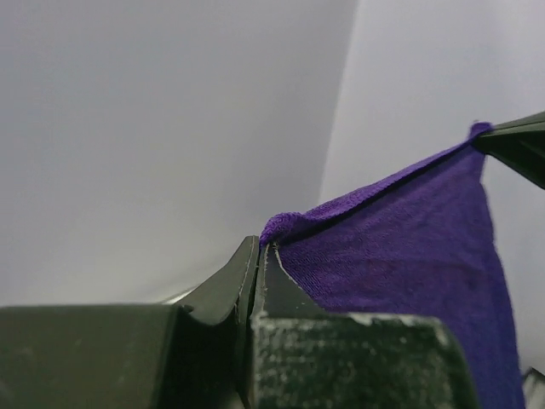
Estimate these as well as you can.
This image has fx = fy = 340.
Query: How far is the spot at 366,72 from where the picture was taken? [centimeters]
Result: 90.1 centimeters
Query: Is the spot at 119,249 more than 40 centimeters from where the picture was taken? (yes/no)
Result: yes
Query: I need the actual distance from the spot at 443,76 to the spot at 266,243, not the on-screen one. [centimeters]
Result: 80.8 centimeters
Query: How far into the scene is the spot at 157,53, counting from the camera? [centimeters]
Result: 60.1 centimeters
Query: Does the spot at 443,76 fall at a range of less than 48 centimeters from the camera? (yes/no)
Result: no
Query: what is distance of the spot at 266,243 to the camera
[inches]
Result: 5.3 inches
